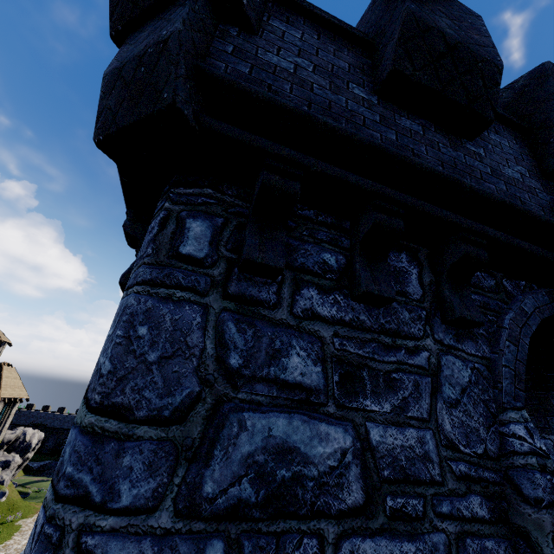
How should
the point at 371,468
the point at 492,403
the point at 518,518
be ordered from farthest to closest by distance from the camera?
1. the point at 492,403
2. the point at 518,518
3. the point at 371,468

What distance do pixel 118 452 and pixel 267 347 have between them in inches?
40.2

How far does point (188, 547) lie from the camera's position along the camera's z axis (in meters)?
1.43

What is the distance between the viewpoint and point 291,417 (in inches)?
72.7

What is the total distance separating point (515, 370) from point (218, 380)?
9.10 ft

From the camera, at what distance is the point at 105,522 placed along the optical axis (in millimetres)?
1363

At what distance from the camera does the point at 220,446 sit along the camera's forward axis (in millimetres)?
1646

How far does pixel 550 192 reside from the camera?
3.46 m

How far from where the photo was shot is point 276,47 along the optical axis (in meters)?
2.60

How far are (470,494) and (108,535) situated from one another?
7.89 feet

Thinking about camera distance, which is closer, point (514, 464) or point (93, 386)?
point (93, 386)

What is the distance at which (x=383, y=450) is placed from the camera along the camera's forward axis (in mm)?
1973

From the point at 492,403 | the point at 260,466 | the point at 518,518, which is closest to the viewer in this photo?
the point at 260,466

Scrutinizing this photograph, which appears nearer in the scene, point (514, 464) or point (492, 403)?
point (514, 464)

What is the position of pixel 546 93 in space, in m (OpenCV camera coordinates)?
(3.66, -2.48, 3.76)

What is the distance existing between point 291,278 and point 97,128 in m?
1.95

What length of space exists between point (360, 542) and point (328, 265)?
189 cm

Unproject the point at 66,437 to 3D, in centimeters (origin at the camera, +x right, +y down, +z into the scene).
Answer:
(-4347, 3311, 5712)

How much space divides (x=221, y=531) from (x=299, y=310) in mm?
1389

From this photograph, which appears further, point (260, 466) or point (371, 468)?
point (371, 468)

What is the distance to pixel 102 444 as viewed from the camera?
59.6 inches

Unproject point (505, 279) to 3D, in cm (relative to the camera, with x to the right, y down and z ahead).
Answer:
(269, 3, 326)

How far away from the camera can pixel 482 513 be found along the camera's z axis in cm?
205
